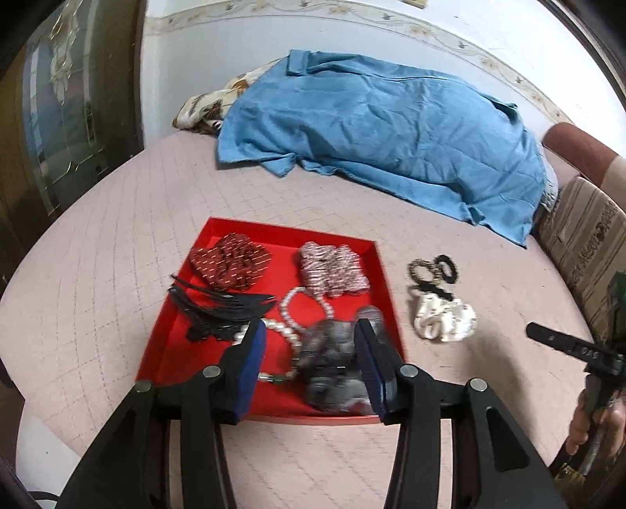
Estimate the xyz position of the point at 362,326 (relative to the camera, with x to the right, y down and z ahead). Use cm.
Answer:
(2.3, 2.9, 10.5)

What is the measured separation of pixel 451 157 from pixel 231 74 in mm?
843

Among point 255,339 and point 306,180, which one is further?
point 306,180

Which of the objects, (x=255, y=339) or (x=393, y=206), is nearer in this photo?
(x=255, y=339)

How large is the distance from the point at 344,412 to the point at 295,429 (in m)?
0.04

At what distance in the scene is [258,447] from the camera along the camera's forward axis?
0.15 m

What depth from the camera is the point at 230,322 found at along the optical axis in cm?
20.6

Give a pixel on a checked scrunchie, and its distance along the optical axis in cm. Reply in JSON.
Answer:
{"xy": [333, 268], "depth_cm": 27.8}

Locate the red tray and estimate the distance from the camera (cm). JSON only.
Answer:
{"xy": [382, 274], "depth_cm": 28.7}

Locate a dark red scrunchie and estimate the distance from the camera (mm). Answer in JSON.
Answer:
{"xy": [231, 260], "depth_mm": 256}

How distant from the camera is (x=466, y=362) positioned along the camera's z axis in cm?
24.3

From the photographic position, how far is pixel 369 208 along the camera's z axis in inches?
18.38

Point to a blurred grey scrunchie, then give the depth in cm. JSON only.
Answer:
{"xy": [333, 364], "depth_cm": 17.6}

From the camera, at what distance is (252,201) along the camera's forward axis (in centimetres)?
40.8

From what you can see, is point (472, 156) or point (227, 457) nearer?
point (227, 457)

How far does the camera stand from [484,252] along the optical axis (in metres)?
0.44

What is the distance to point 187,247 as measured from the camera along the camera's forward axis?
301mm

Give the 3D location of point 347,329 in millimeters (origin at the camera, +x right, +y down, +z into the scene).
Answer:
(30, 56, 194)

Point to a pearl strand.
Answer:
(285, 314)

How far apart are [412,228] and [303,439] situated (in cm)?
41.3

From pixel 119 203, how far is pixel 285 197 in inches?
13.48

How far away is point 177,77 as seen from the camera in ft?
2.26
